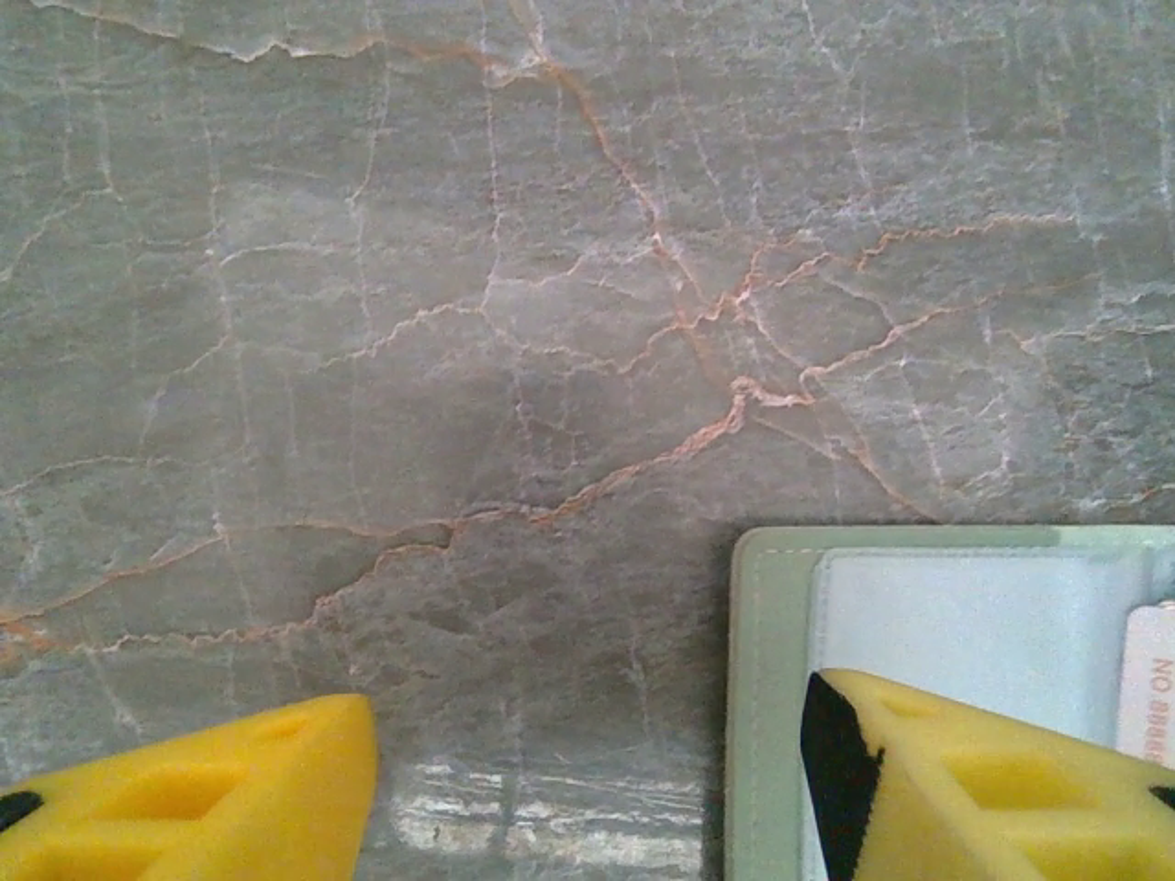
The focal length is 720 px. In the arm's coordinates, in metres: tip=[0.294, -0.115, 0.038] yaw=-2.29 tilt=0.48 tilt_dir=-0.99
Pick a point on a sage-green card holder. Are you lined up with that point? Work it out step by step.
Sage-green card holder: at (1001, 619)
Spot straight below the gripper: (566, 649)
Error right in the picture ≈ 0.077 m
Error up in the picture ≈ 0.003 m
Picture right, in the arm's axes = (cos(yaw), sin(yaw)) = (cos(-2.29), sin(-2.29)) = (-0.659, -0.752)
Picture up, in the arm's axes = (-sin(yaw), cos(yaw)) = (0.752, -0.659)
Move = error right · picture right + error up · picture up = 0.077 · (-0.659, -0.752) + 0.003 · (0.752, -0.659) = (-0.048, -0.060) m
Goal = tip + move = (0.294, -0.115) + (-0.048, -0.060) = (0.246, -0.175) m
Distance to move = √((-0.048)² + (-0.060)²) = 0.077 m
Lined up (within 0.02 m)? 0.077 ≥ 0.02, so no
